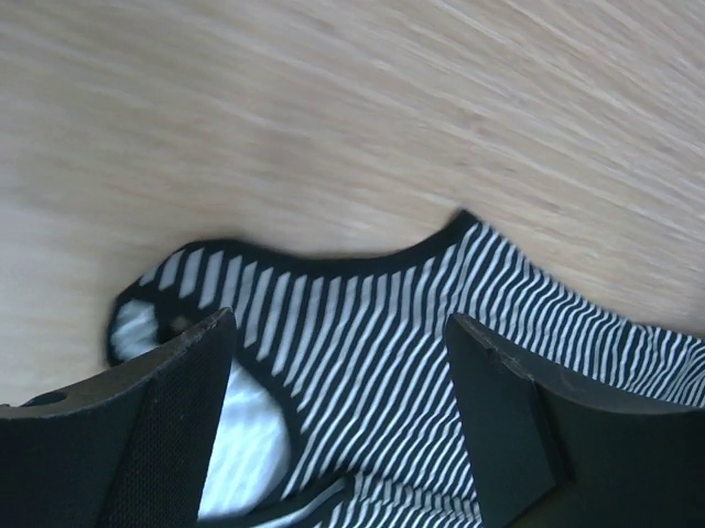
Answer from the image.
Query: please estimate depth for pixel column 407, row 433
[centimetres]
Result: I'd estimate 29.1 cm.
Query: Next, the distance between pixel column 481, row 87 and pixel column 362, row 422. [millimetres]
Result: The distance is about 224 mm.
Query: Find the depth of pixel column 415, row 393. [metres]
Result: Roughly 0.287 m.
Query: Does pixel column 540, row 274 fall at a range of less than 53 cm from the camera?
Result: Yes
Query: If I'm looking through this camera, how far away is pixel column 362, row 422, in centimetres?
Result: About 27.7 cm.
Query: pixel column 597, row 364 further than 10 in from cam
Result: Yes
